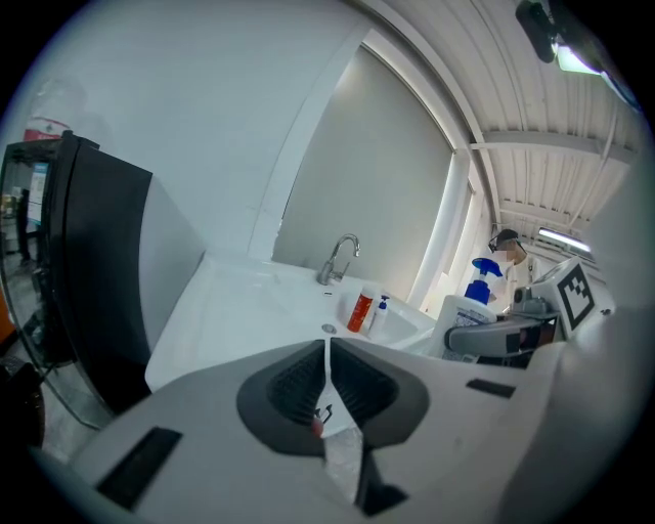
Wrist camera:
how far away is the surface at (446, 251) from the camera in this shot 145.1 cm
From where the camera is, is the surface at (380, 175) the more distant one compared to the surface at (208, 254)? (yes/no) yes
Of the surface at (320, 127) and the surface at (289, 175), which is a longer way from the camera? the surface at (320, 127)
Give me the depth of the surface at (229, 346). 25.2 cm
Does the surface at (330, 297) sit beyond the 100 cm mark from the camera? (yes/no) no
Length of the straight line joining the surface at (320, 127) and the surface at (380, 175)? 47.9 cm
